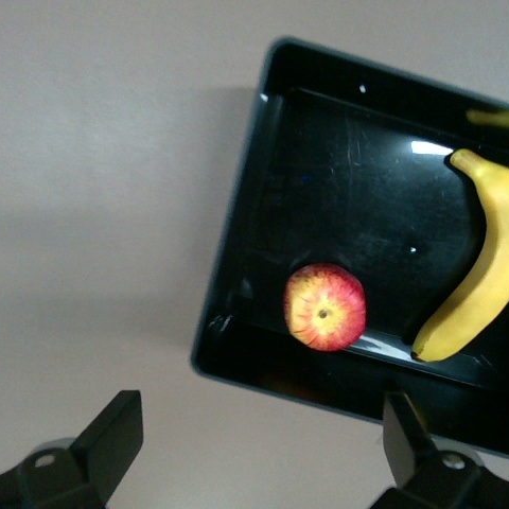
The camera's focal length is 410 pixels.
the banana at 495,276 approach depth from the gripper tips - 18.0 cm
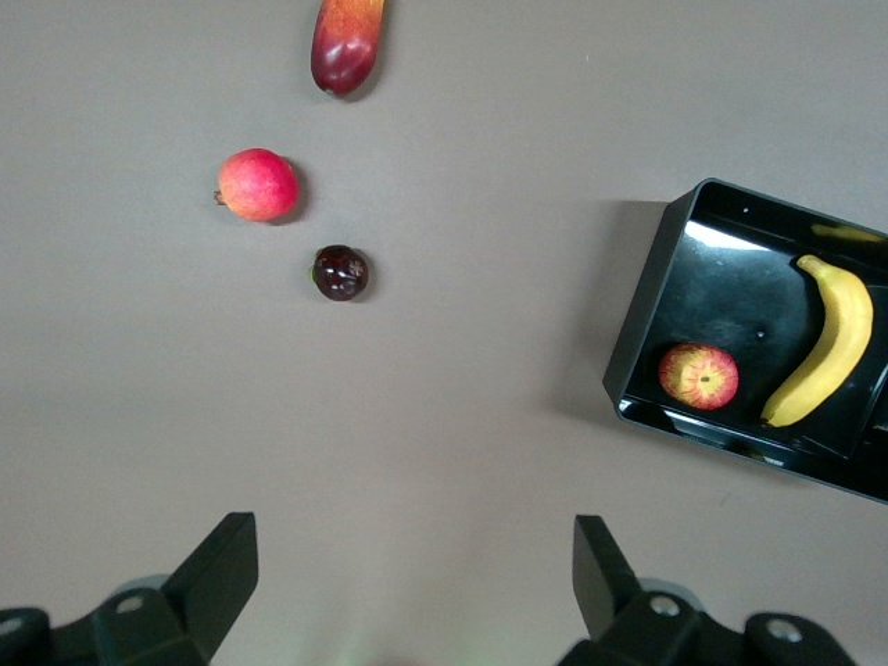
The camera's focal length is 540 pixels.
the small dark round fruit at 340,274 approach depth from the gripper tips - 41.4 cm
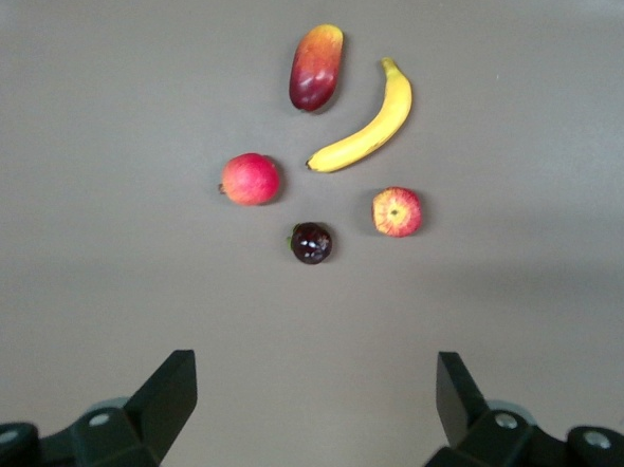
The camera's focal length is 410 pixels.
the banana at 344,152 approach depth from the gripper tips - 41.8 cm
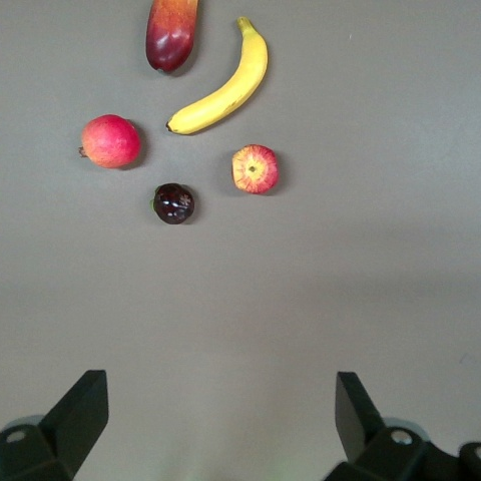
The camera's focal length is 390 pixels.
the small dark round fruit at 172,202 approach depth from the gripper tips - 40.3 cm
